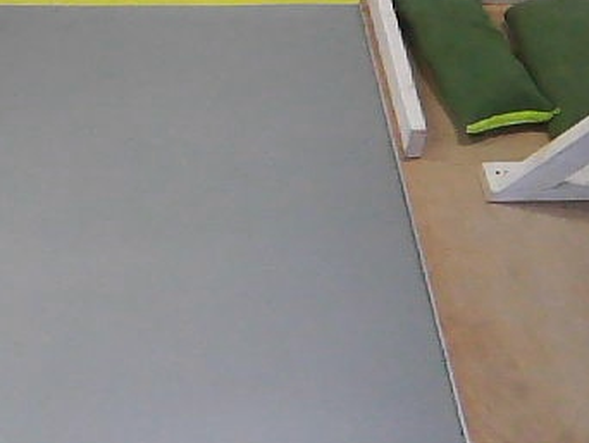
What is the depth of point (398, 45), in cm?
187.7
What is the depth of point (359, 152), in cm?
178.9
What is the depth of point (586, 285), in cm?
154.5
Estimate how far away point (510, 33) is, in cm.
198.1
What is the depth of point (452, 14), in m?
1.928
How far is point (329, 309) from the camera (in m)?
1.534
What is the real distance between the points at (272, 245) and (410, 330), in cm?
30.4
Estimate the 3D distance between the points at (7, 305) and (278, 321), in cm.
49.0
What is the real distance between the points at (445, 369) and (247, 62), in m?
0.869
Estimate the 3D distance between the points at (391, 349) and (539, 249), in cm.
37.7
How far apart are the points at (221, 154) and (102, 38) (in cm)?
48.3
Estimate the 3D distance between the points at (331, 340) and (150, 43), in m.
0.901
